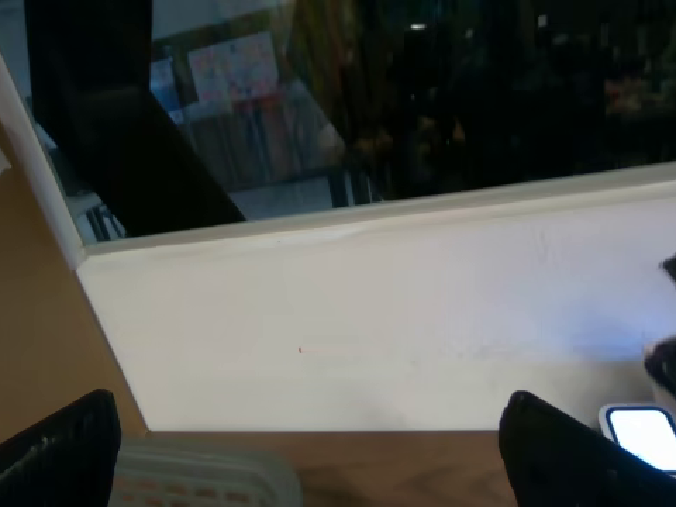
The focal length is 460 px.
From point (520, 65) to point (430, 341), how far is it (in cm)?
38.3

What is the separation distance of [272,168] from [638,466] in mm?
620

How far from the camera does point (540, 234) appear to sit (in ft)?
1.95

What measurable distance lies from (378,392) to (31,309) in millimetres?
539

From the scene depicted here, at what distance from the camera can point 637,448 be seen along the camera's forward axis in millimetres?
575

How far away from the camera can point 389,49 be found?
0.57 m

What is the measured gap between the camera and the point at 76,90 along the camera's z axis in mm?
645

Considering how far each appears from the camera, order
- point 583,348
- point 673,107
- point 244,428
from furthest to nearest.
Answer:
point 244,428
point 583,348
point 673,107

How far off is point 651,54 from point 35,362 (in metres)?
0.88

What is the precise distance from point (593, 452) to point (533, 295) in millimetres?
604

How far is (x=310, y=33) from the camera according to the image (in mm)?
568

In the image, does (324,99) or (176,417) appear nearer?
(324,99)

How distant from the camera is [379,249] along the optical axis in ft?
2.09

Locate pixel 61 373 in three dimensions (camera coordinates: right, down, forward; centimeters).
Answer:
(-42.8, 18.6, 67.3)

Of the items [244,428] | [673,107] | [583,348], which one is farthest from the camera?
[244,428]

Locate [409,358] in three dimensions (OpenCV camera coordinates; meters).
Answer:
(0.106, 0.159, 0.701)

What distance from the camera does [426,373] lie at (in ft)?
2.33

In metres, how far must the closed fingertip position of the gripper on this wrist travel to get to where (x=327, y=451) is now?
0.72

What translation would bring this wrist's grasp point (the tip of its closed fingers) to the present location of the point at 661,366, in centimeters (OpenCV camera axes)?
(24.1, 4.8, 25.0)

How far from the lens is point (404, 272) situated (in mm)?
644

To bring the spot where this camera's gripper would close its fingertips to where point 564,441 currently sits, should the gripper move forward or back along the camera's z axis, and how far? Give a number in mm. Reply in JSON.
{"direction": "back", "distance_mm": 20}

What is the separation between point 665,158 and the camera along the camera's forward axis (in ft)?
1.90

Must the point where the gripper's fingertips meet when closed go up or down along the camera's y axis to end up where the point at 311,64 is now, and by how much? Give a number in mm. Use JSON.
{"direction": "up", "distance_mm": 276}

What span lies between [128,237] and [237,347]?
0.843 feet

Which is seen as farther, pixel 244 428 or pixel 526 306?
pixel 244 428

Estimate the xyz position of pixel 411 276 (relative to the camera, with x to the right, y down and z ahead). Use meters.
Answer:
(0.101, 0.032, 0.645)

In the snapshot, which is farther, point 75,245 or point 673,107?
point 75,245
